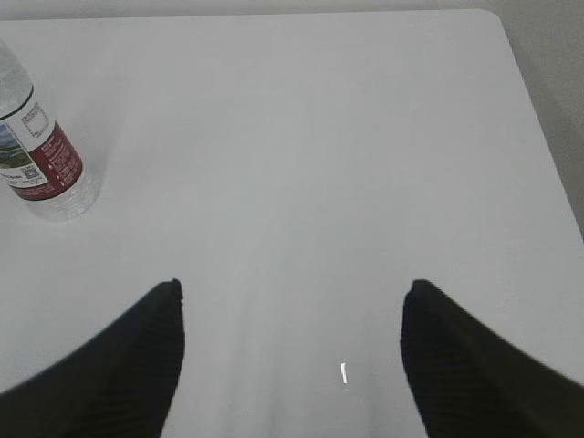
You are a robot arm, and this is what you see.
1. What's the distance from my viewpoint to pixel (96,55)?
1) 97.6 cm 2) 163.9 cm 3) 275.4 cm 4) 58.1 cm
4)
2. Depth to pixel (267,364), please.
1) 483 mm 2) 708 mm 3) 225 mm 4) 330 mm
4)
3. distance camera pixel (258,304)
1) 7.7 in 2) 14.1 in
2)
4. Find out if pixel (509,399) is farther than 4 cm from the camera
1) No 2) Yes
2)
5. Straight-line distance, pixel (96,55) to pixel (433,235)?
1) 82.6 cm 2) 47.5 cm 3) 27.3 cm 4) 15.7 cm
2)
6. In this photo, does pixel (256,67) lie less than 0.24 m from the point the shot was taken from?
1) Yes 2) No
2)
